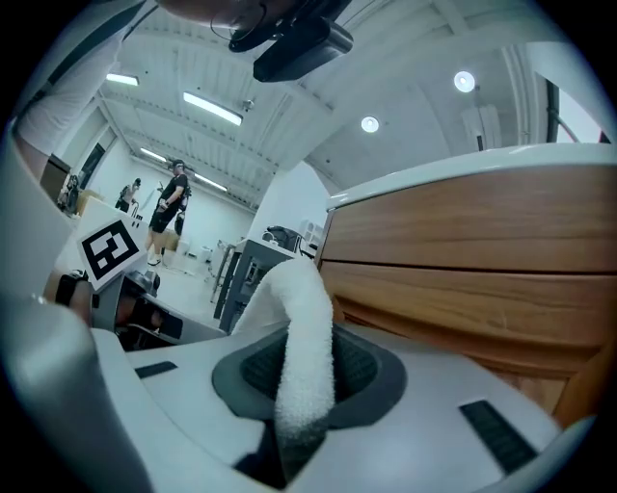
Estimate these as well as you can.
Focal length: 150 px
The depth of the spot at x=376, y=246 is 12 cm.
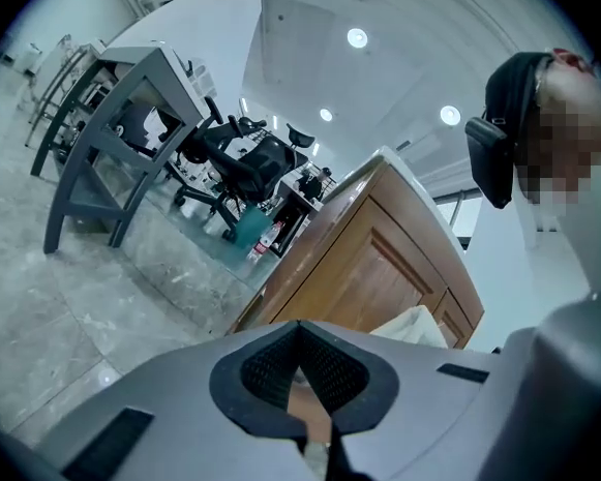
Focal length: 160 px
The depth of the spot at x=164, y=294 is 56 cm.
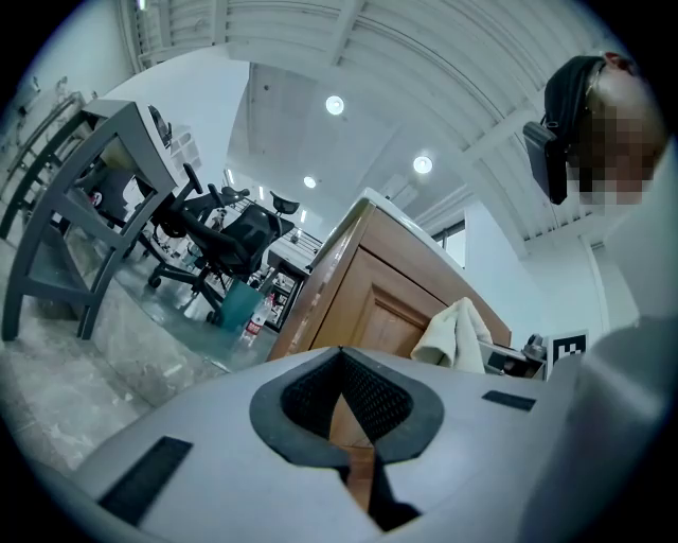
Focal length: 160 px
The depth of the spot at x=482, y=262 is 278 cm.
